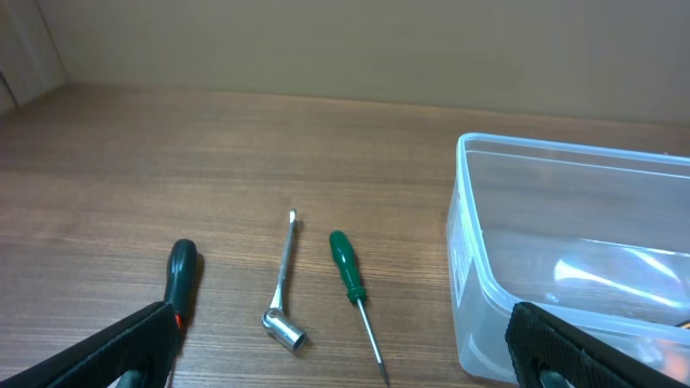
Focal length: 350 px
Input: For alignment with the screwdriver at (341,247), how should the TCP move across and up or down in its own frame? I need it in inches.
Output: 0.2 to the left, 4.2 down
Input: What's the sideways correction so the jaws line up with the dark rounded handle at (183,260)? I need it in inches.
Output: 5.1 to the left
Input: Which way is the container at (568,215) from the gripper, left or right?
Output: right
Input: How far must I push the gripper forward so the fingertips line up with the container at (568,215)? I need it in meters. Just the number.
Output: 0.222
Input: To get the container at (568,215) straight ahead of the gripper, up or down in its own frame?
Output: down
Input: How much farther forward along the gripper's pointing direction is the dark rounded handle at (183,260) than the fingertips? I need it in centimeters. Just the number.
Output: 15.8
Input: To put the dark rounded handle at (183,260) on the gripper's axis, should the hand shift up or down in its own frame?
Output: down
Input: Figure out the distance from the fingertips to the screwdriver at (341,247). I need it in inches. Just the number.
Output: 8.5
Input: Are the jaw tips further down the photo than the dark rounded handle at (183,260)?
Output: yes
